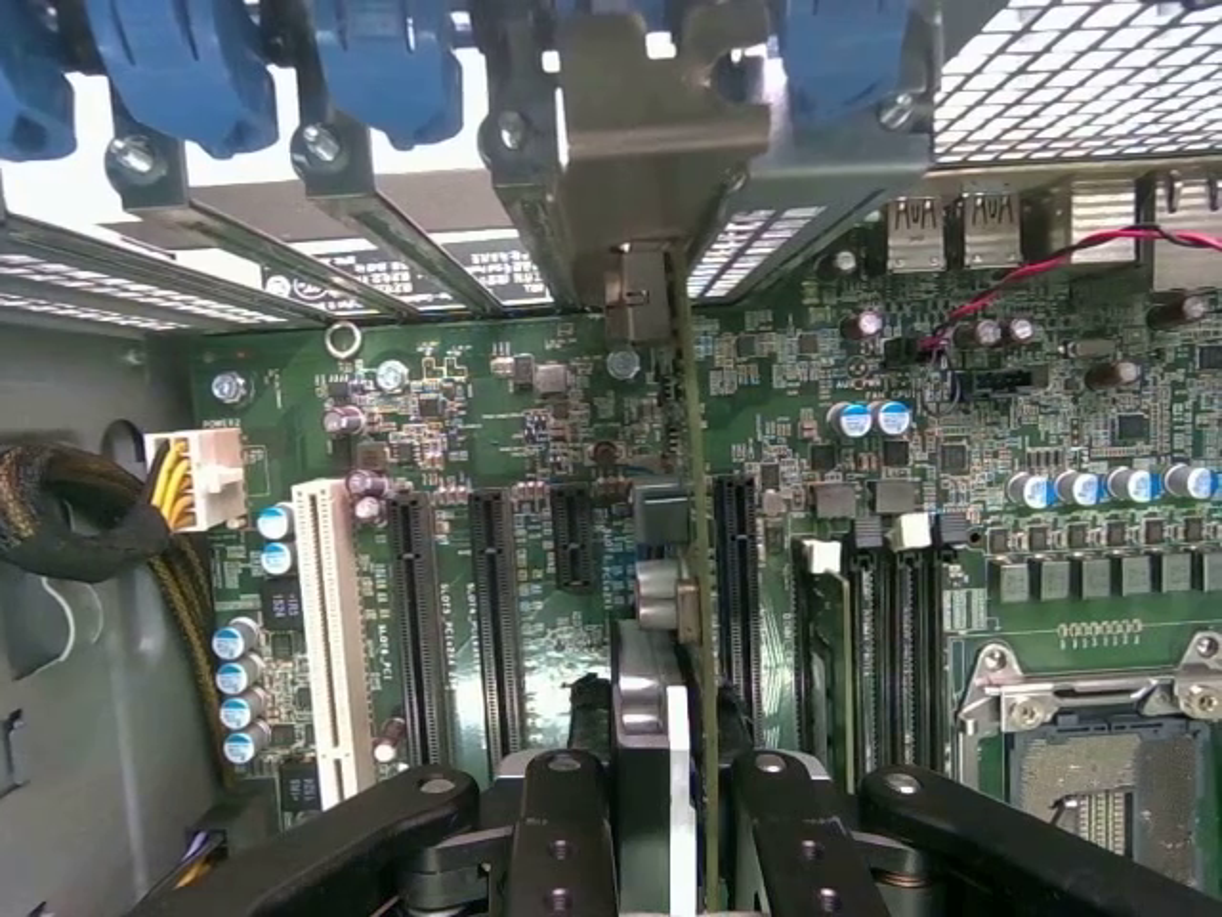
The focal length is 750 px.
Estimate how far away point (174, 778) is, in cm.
18.4
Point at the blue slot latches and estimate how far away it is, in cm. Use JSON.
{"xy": [380, 77], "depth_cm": 6.9}
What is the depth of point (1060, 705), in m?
0.20
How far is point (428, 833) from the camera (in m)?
0.09
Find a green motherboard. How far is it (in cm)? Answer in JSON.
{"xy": [476, 440], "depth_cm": 19.1}
